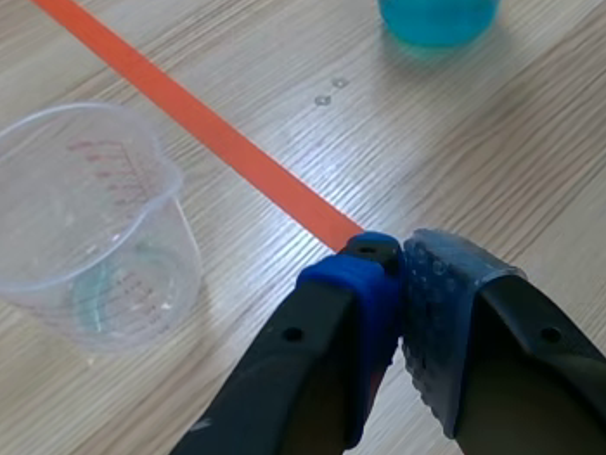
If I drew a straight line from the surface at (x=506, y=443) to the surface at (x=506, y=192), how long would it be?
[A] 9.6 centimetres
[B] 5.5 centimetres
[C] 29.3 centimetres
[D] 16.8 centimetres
C
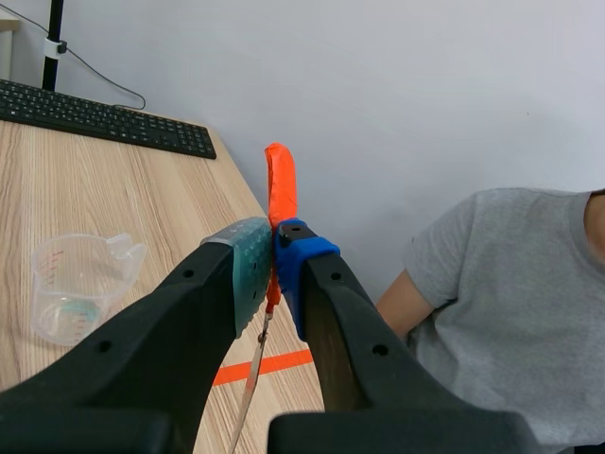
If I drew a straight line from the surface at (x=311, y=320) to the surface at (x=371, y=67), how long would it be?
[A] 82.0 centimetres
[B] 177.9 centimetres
A
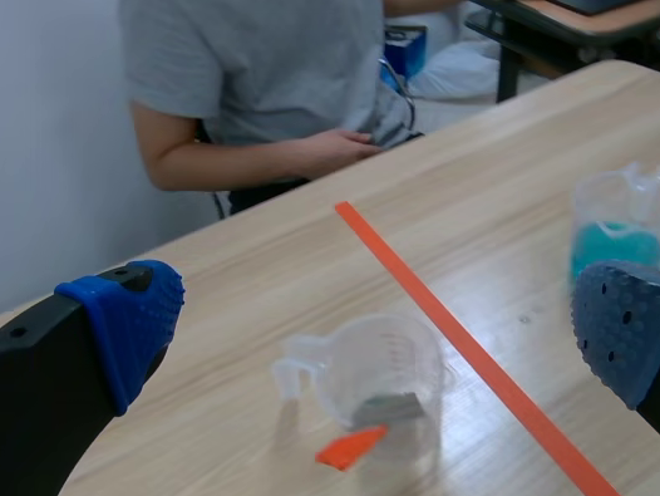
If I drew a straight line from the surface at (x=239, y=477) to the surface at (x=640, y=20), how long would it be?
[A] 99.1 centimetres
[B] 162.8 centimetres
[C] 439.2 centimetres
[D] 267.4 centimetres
A
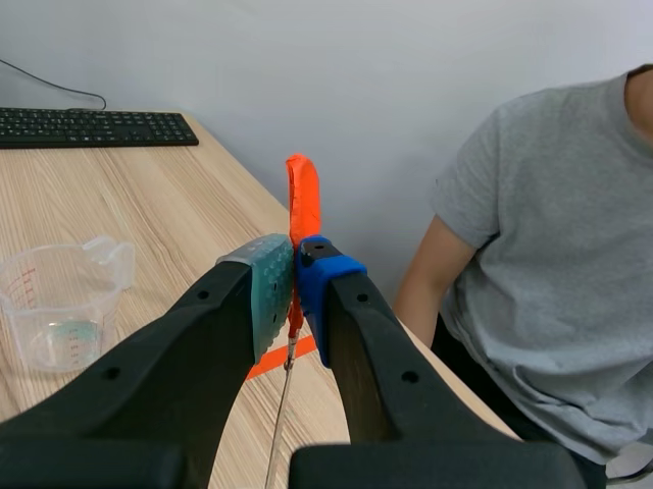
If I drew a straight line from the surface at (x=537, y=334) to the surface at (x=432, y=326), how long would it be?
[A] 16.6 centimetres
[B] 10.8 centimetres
A
